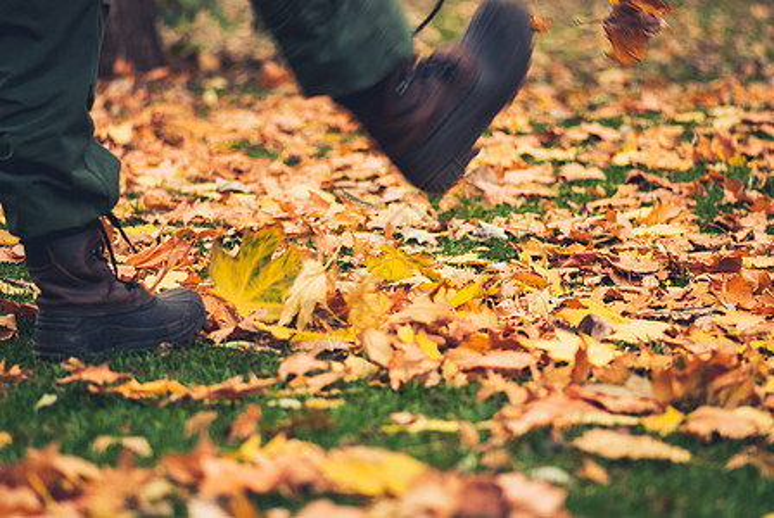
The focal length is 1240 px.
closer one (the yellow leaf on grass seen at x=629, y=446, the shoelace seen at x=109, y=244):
the yellow leaf on grass
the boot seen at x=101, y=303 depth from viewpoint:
6.9 feet
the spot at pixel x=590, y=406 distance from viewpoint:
6.1 feet
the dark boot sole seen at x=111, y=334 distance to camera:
7.0 feet
